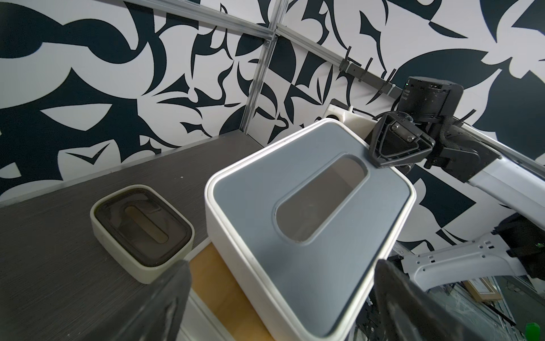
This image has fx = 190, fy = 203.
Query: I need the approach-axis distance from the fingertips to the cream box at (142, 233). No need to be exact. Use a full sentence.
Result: Looking down the gripper's axis, the fingertips are behind the cream box at (142, 233) by 9 in.
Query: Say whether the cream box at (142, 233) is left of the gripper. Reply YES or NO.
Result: YES
